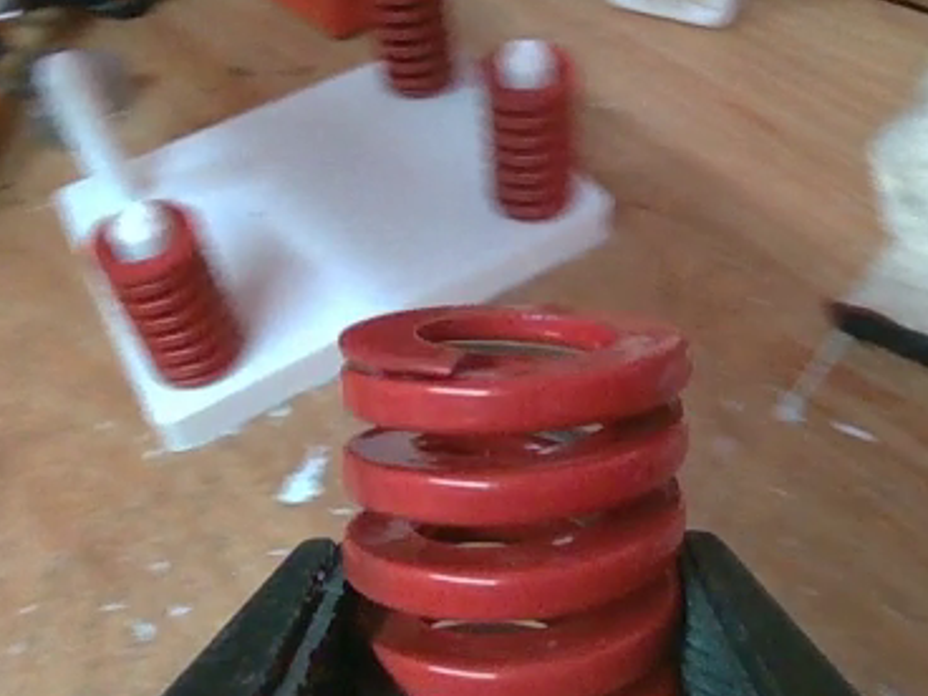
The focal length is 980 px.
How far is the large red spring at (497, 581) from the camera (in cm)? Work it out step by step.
Actual span: about 2.6 cm
Opposite edges: (351, 581), (679, 581)
Span in pixels = 679 - 351 = 328 px
Depth = focal length * actual span / span in pixels = 980 * 2.6 / 328 = 7.8 cm
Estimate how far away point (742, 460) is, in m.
0.278
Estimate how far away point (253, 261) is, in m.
0.322
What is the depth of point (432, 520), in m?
0.072
